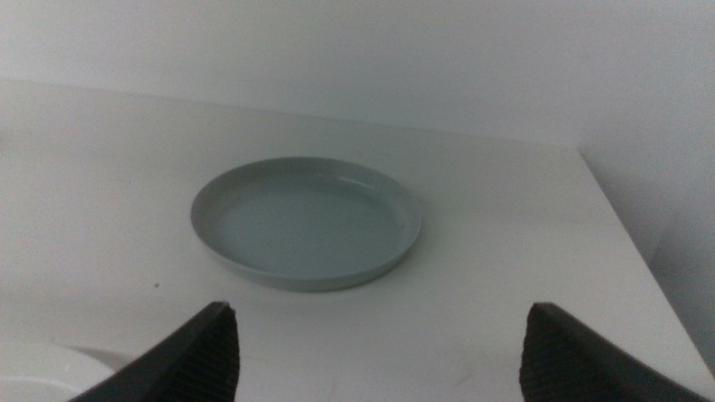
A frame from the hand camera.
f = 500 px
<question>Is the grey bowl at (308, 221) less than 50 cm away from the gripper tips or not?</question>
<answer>Yes</answer>
